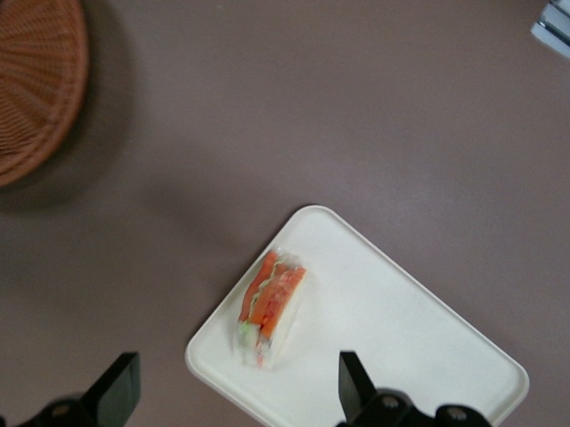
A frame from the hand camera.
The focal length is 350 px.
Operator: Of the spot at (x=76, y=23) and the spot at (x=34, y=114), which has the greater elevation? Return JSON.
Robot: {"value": "spot at (x=76, y=23)"}
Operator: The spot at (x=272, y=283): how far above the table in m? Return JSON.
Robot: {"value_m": 0.044}
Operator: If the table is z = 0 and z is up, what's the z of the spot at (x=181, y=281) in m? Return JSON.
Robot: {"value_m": 0.000}
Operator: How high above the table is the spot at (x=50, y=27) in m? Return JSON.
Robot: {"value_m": 0.018}
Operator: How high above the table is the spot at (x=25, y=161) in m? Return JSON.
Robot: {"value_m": 0.052}
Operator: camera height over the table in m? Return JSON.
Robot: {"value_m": 0.408}
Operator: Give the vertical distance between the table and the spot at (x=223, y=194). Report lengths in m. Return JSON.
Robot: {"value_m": 0.000}
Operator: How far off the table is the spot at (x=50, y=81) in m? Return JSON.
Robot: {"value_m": 0.018}
